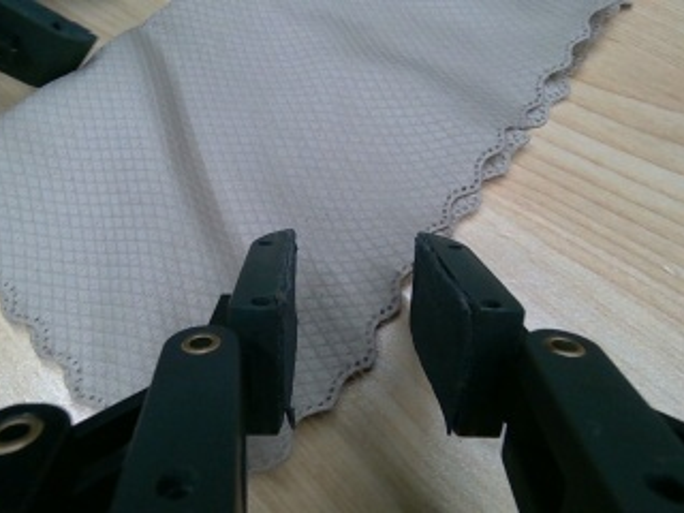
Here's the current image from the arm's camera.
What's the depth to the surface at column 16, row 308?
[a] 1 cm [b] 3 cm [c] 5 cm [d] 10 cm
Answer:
[d]
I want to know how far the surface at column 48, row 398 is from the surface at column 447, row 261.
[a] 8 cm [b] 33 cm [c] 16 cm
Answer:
[a]
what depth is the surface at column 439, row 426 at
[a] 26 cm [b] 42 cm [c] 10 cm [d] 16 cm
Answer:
[c]
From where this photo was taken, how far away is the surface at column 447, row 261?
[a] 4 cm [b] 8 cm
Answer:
[b]
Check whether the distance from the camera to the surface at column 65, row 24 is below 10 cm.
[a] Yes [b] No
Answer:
[b]
